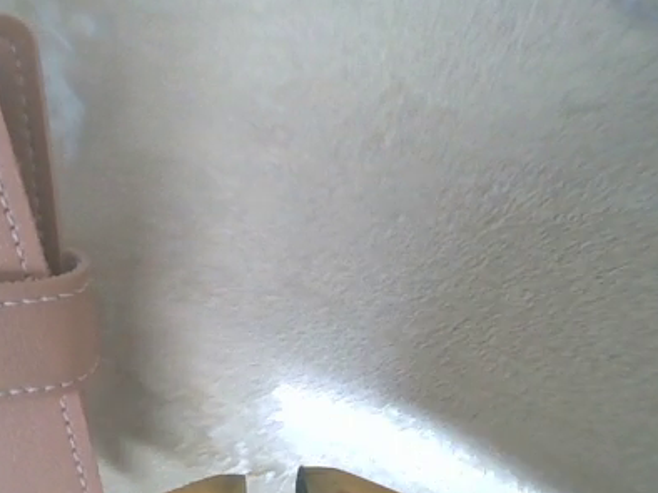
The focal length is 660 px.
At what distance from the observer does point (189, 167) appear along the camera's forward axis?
0.122 meters

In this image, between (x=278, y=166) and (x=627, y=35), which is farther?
(x=278, y=166)

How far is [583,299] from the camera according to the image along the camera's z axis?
0.094 m

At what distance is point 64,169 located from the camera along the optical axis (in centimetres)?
13.8

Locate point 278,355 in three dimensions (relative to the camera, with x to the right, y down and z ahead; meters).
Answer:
(-0.009, 0.020, 0.120)

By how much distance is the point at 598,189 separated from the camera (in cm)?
9.0

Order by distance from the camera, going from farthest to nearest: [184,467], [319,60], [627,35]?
1. [184,467]
2. [319,60]
3. [627,35]

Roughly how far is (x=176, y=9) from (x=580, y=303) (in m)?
0.083

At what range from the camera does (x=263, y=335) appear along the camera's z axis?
12.0 centimetres

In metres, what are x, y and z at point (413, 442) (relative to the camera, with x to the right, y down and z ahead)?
(0.014, 0.032, 0.109)

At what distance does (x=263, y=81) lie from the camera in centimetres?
11.1

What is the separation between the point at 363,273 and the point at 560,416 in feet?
0.119

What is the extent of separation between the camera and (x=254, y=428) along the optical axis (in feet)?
0.410

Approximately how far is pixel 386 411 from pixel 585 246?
1.64 inches

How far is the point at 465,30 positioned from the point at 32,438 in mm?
98

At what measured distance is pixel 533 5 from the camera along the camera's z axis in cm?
9.0

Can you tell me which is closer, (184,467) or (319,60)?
(319,60)

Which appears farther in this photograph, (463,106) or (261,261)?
(261,261)

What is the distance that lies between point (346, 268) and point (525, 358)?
0.031m

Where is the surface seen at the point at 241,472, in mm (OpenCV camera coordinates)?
(-18, 45, 129)

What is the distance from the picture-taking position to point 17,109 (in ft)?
0.336

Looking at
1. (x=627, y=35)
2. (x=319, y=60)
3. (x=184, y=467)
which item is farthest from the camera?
(x=184, y=467)
